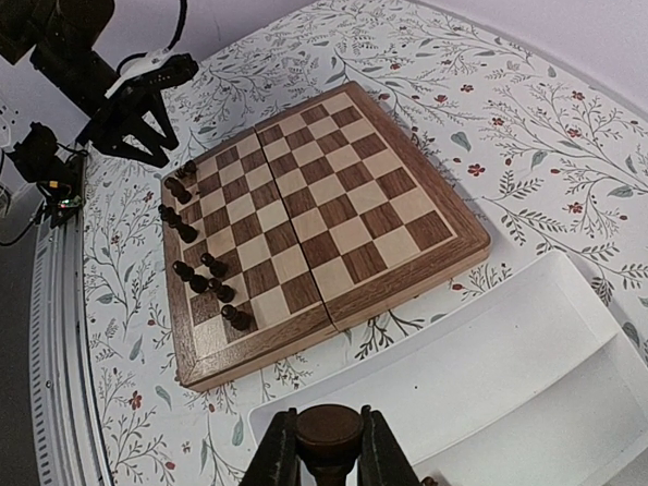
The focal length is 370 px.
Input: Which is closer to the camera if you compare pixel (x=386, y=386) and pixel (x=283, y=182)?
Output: Pixel (x=386, y=386).
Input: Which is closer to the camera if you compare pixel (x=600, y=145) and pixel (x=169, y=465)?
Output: Pixel (x=169, y=465).
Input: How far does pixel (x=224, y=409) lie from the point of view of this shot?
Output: Roughly 0.290 m.
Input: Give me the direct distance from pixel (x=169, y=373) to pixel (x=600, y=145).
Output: Roughly 0.504 m.
